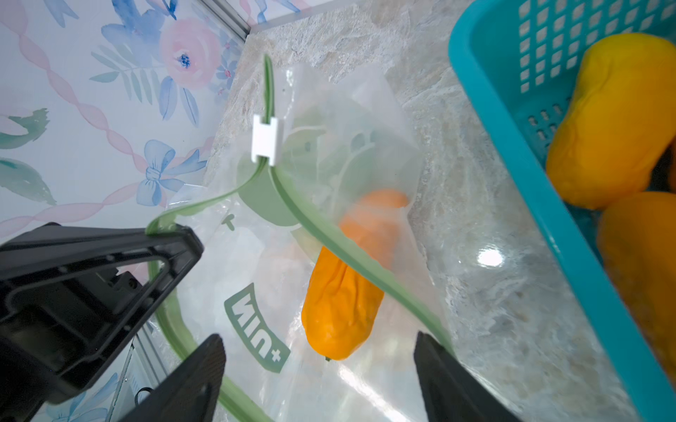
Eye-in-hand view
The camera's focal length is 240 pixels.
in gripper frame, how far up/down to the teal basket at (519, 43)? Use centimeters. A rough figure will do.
11 cm up
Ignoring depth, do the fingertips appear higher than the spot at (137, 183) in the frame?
no
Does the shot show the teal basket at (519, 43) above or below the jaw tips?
above
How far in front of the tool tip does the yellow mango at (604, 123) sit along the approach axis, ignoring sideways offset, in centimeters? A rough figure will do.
11 cm
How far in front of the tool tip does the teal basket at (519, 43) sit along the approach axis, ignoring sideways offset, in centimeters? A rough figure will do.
15 cm
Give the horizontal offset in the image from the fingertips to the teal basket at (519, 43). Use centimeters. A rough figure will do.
15 cm to the right
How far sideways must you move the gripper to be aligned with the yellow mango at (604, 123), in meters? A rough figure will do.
0.19 m to the right
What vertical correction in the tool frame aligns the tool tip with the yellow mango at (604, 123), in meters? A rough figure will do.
0.07 m up
